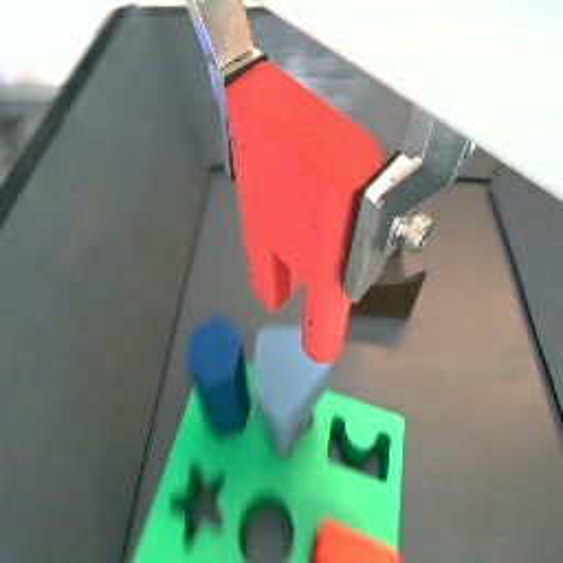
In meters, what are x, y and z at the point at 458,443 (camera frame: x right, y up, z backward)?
(0.216, -0.140, -0.401)

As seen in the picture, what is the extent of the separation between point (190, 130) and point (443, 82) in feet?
1.957

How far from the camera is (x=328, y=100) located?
0.599m

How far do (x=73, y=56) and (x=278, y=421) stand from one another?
74.9 centimetres

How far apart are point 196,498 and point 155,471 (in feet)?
0.193

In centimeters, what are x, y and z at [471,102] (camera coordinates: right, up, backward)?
(3.8, 2.6, -6.6)

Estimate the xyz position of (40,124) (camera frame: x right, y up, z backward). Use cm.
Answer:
(-29.0, 14.8, -42.2)

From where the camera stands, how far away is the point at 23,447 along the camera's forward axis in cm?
31.1

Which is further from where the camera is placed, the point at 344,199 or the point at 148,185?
the point at 148,185

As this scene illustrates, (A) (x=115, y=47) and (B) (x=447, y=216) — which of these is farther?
(B) (x=447, y=216)

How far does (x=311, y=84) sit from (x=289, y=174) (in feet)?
1.728

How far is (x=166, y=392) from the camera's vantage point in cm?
43.9

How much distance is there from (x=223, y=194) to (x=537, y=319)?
1.619ft

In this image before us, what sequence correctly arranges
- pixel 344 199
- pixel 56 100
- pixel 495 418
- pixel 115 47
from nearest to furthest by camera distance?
pixel 344 199 < pixel 495 418 < pixel 56 100 < pixel 115 47

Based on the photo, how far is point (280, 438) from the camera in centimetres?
29.3

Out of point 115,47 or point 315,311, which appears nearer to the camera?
point 315,311

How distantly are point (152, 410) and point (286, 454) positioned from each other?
0.180 meters

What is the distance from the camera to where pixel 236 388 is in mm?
302

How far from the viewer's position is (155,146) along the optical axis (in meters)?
0.531

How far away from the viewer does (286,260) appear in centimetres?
16.1

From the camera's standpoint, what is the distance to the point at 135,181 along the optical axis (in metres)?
0.485

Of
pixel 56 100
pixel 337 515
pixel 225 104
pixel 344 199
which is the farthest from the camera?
pixel 56 100

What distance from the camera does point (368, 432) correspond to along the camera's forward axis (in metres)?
0.360
